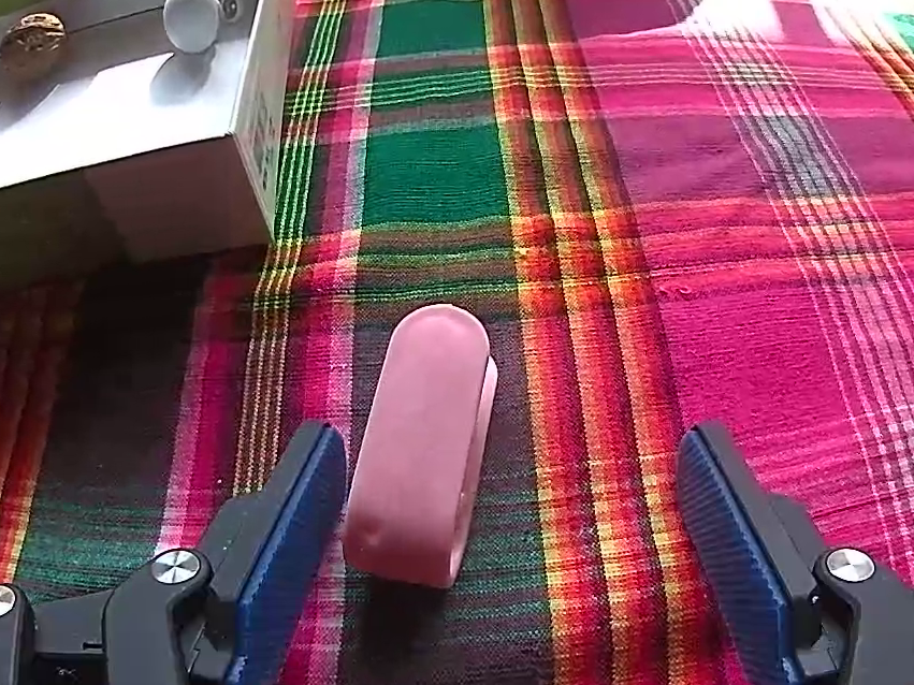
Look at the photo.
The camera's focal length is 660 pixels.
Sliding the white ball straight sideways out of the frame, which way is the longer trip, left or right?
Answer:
right
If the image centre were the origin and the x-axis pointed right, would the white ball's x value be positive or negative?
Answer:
negative
